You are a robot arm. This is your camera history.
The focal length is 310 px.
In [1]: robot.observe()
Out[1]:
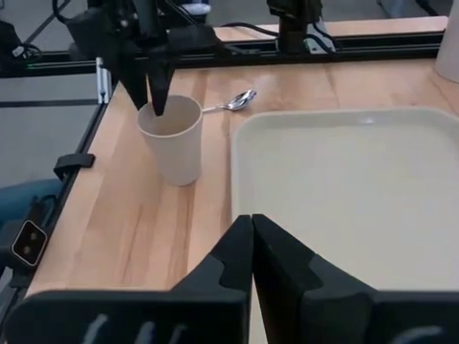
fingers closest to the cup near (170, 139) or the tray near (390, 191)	The cup
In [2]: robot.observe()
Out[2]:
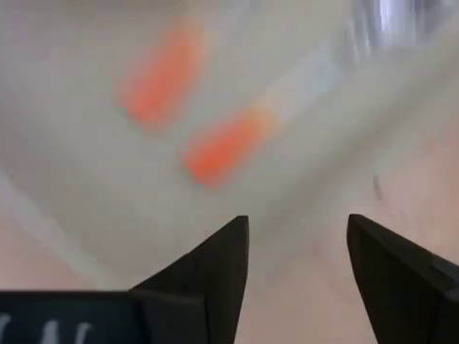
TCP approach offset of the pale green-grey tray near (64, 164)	4.4 cm
